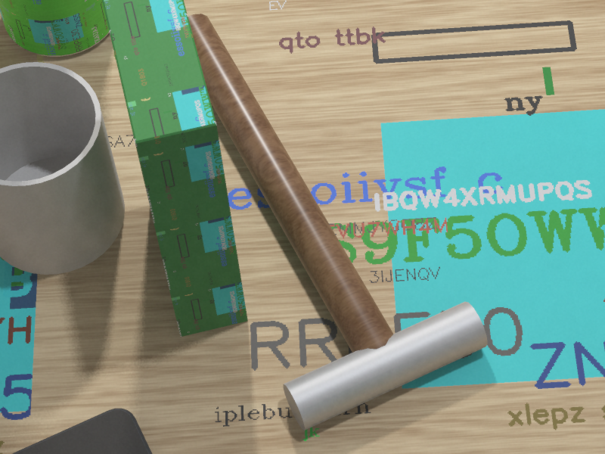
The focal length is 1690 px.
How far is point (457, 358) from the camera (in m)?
0.912
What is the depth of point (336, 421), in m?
0.909
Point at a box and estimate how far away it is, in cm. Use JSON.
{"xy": [178, 160], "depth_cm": 79.9}
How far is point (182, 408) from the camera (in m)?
0.917
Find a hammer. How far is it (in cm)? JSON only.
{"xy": [327, 264], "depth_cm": 93.1}
